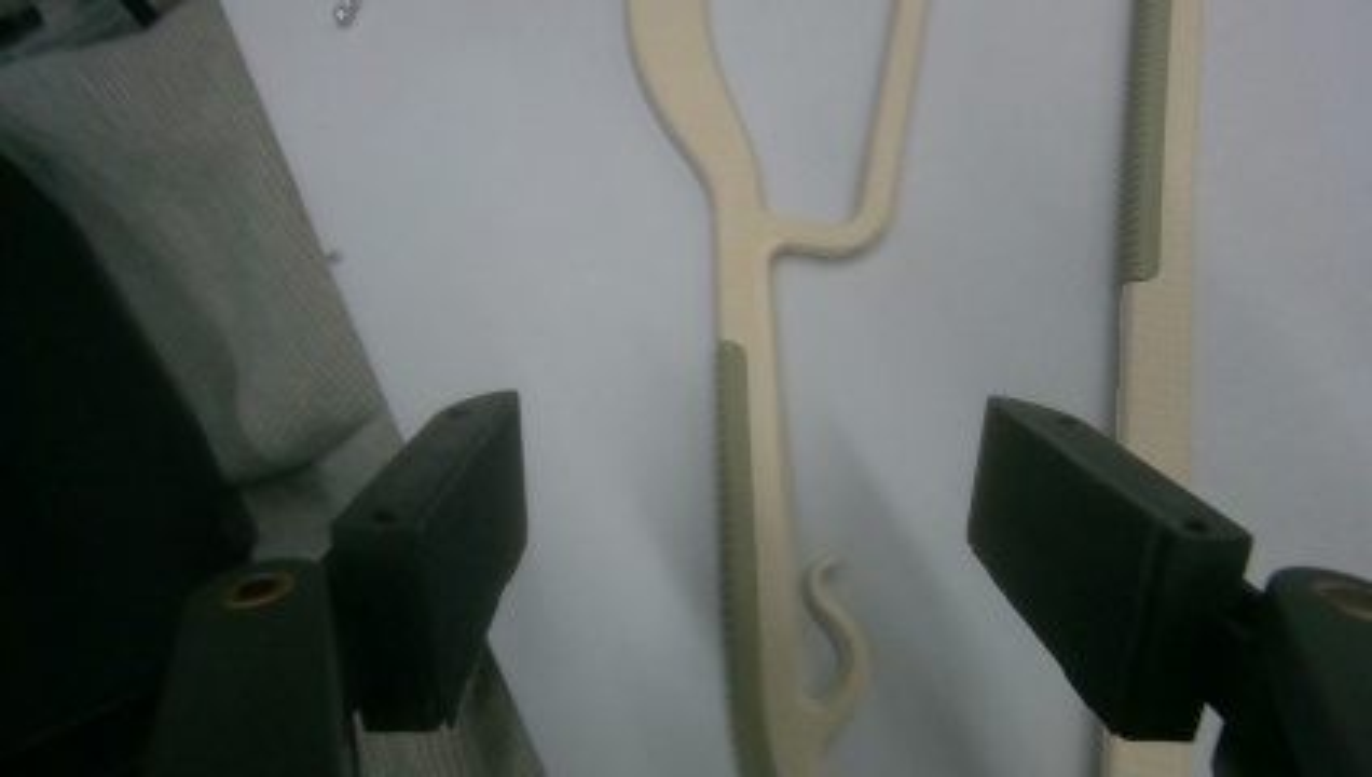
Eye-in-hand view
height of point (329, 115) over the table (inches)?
Approximately 0.0 inches
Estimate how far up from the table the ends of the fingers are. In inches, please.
Approximately 1.0 inches
